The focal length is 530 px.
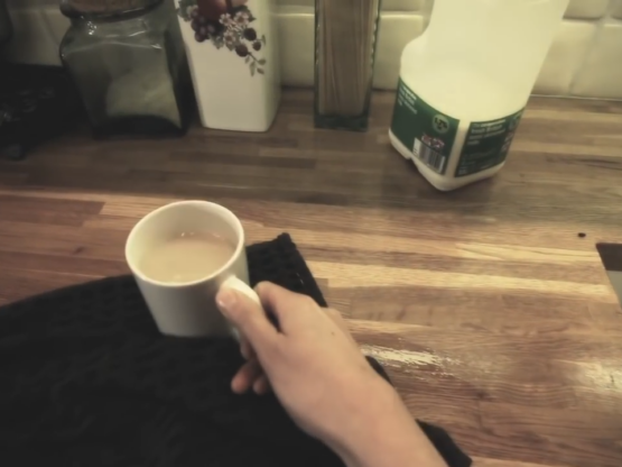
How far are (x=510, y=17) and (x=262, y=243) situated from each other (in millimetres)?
397

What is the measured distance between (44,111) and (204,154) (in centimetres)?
24

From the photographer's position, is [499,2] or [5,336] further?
[499,2]

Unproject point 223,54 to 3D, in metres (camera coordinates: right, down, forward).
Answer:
(-0.11, -0.23, 0.67)

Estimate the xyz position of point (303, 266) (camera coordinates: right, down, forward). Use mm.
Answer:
(-8, 35, 554)

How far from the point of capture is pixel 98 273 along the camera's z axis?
57 centimetres

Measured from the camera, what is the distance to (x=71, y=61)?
687 mm

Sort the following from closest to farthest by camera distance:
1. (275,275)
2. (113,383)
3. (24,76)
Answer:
(113,383)
(275,275)
(24,76)

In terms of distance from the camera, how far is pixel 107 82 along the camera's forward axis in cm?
72

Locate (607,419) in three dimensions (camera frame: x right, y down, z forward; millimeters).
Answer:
(249, 156, 449)

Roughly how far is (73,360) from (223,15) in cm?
42

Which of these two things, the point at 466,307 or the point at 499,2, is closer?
the point at 466,307

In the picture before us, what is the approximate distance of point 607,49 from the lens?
0.74 metres

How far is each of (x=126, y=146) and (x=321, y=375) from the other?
1.64 ft

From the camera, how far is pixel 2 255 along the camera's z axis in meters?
0.59

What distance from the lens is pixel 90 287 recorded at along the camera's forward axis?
54 centimetres

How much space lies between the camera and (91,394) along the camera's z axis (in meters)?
0.46

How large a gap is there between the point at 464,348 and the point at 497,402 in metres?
0.06

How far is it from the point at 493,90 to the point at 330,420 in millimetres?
476

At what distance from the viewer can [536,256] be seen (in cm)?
57

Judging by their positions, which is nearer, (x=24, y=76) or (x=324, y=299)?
(x=324, y=299)

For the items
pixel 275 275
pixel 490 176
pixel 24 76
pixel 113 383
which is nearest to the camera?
pixel 113 383

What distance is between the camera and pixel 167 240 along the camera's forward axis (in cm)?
47
